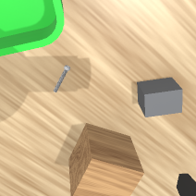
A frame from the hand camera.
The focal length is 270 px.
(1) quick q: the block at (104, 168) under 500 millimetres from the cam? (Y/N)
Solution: Y
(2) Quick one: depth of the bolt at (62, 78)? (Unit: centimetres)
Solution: 19.9 centimetres from the camera.
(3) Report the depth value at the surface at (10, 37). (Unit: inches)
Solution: Roughly 6.8 inches from the viewpoint.
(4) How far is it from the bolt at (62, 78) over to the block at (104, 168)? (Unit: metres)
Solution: Roughly 0.069 metres.
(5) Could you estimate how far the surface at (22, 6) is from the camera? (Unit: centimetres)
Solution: Estimated at 16.8 centimetres.
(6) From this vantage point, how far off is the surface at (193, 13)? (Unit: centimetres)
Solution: Depth: 19.2 centimetres.
